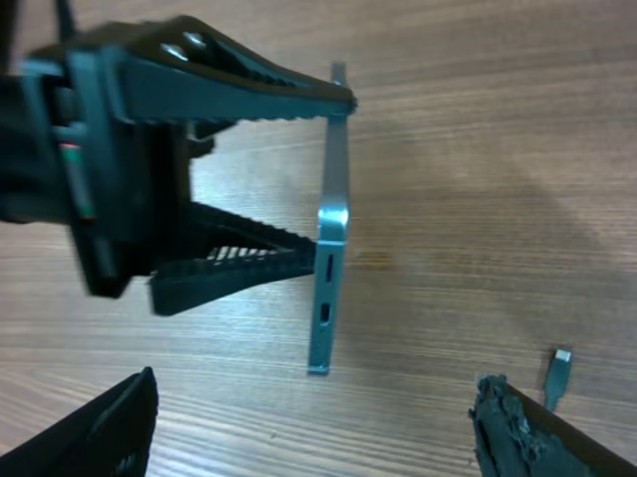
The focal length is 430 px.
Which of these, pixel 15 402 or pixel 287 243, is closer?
pixel 287 243

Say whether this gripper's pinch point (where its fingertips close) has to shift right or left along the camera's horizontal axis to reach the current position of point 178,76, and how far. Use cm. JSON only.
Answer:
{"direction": "left", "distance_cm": 4.3}

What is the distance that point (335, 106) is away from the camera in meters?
0.155

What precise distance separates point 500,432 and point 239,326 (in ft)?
1.001

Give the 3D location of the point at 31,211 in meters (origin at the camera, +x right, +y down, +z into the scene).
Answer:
(-0.115, -0.011, 0.170)

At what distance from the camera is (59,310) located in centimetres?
43.5

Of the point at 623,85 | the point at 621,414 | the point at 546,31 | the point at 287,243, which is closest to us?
the point at 287,243

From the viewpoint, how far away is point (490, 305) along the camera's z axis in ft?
1.009

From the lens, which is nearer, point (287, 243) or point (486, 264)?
point (287, 243)

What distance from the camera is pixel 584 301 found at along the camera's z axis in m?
0.289

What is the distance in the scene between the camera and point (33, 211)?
6.70 inches

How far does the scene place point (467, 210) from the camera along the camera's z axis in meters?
0.325

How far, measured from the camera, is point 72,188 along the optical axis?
0.506 feet

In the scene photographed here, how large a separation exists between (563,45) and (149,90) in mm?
324

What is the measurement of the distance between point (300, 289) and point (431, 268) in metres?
0.106

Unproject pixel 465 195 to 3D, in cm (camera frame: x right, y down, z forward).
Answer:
(11.1, -3.3, 32.8)

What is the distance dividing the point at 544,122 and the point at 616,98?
49mm

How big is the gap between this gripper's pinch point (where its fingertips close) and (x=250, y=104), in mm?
96

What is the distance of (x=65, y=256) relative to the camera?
0.447 meters

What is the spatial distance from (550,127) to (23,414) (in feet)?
1.784

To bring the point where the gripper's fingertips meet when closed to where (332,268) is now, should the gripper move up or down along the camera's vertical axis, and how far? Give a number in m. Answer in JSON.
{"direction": "up", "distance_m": 0.027}

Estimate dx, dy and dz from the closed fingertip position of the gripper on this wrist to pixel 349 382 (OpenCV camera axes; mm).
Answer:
(24, 75, 233)

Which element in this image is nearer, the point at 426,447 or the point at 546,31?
the point at 426,447

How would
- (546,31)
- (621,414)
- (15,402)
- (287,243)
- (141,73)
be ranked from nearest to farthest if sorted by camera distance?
(141,73)
(287,243)
(621,414)
(546,31)
(15,402)

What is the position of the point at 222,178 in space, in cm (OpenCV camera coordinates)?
(-9.0, -5.7, 40.2)

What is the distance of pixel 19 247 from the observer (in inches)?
18.59

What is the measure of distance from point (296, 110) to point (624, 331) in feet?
0.871
